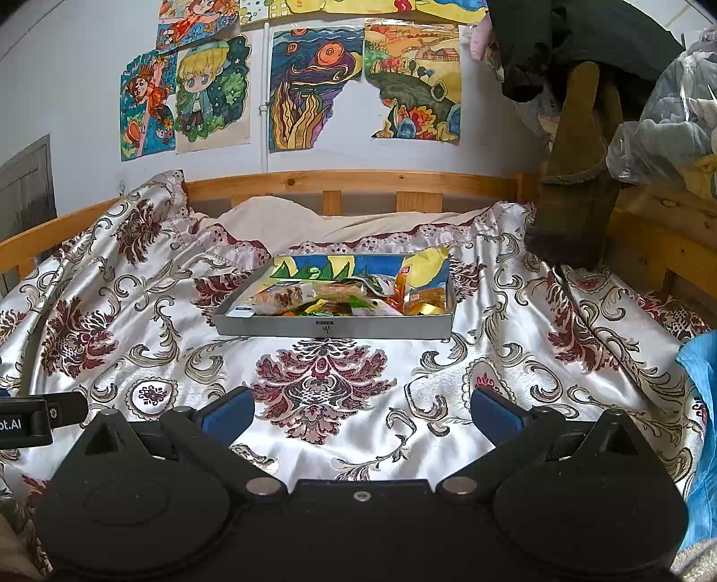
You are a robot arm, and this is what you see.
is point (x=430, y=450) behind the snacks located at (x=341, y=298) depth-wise no
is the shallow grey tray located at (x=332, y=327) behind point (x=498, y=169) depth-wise no
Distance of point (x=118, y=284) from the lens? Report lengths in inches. 20.5 inches
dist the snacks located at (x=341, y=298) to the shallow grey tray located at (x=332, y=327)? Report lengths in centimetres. 4.4 centimetres
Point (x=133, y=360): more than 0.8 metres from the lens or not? no
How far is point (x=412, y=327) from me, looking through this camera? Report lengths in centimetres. 43.1 centimetres
